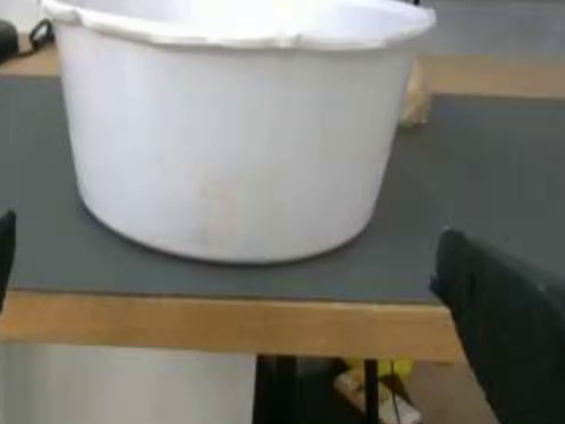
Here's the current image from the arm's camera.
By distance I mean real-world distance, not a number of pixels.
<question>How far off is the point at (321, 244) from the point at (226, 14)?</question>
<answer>19.6 centimeters.</answer>
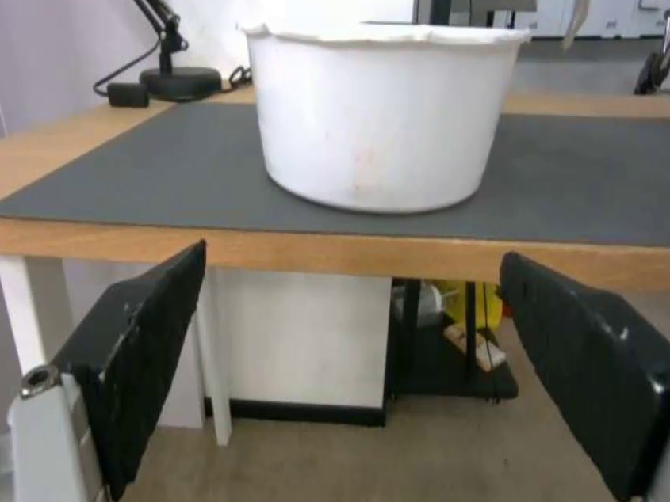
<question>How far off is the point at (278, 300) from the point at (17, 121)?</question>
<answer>70.3 centimeters.</answer>
